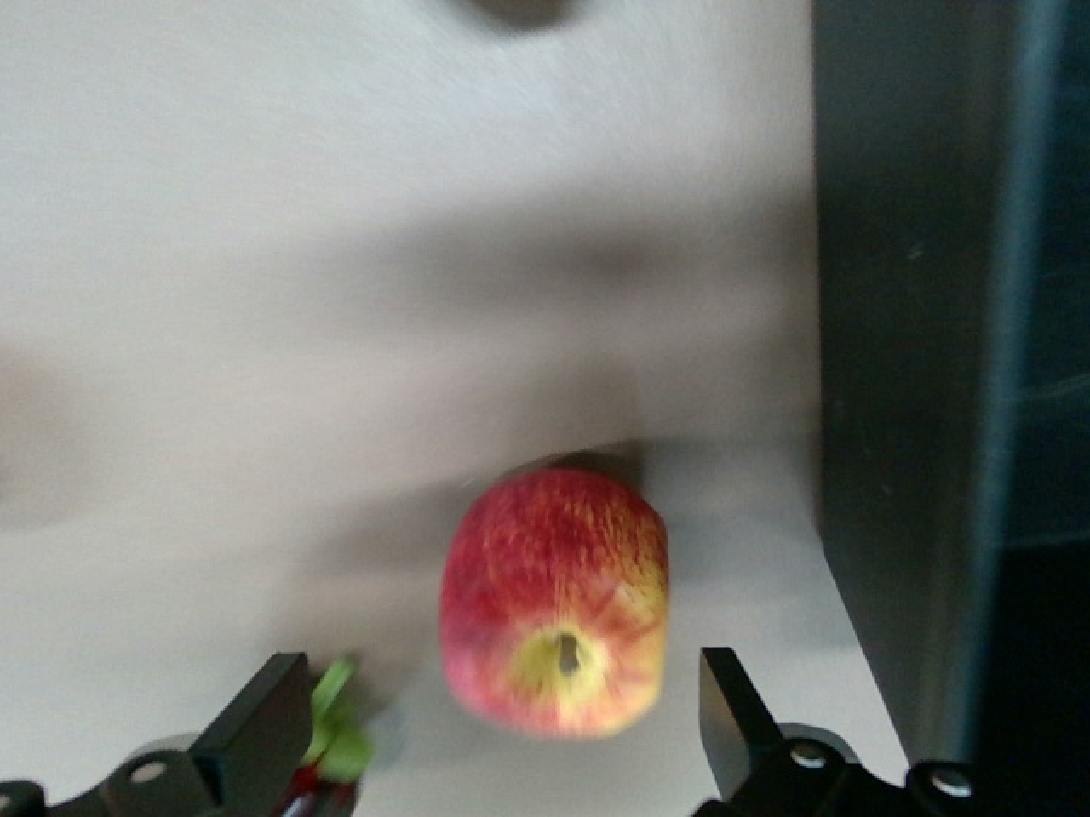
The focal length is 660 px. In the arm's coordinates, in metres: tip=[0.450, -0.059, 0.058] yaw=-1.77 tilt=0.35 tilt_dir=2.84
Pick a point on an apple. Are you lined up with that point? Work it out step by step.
Apple: pixel (554, 574)
Spot straight below the gripper: (508, 665)
Offset right in the image ≈ 0.012 m
Offset up in the image ≈ 0.024 m
Image right, in the arm's axes = (cos(yaw), sin(yaw)) = (cos(-1.77), sin(-1.77)) = (-0.198, -0.980)
Image up, in the arm's axes = (-sin(yaw), cos(yaw)) = (0.980, -0.198)
Move = offset right · image right + offset up · image up = 0.012 · (-0.198, -0.980) + 0.024 · (0.980, -0.198) = (0.021, -0.017) m
New position = tip + move = (0.450, -0.059) + (0.021, -0.017) = (0.471, -0.076) m
Length of the move = √(0.021² + (-0.017)²) = 0.027 m
Lined up (within 0.02 m)? 0.027 ≥ 0.02, so no
